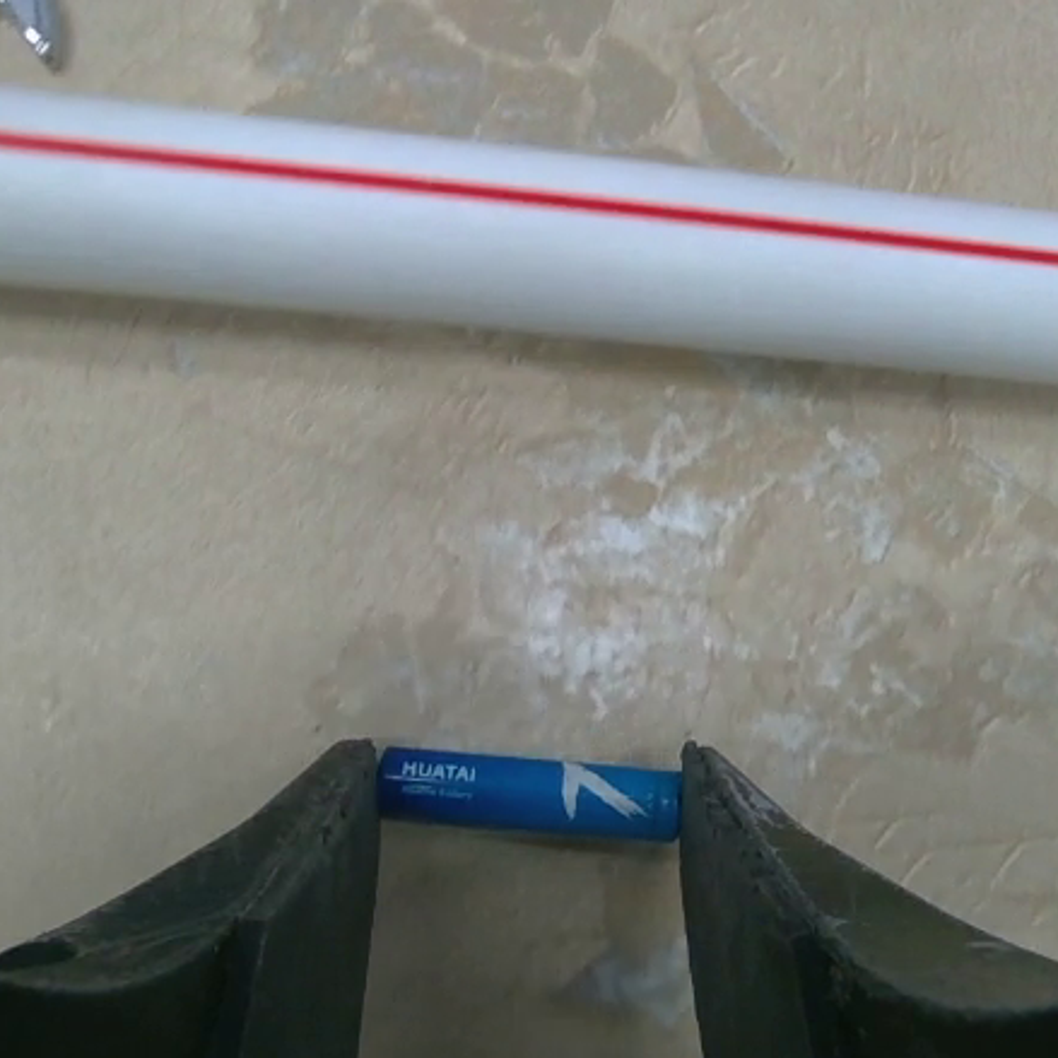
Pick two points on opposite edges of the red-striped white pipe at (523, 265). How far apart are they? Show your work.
True span ≈ 2.3 cm
Opposite edges: (516, 328), (536, 151)
Span in pixels = √((536 - 516)² + (328 - 151)²) = 178 px
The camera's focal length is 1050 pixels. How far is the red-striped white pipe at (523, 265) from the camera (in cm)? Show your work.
Distance = focal length · true span / span in pixels = 1050 · 2.3 / 178 = 13.6 cm
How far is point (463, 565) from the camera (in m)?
0.159
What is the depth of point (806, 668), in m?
0.165
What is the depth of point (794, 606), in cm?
16.6
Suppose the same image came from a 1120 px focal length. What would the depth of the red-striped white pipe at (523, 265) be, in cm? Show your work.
Distance = focal length · true span / span in pixels = 1120 · 2.3 / 178 = 14.5 cm
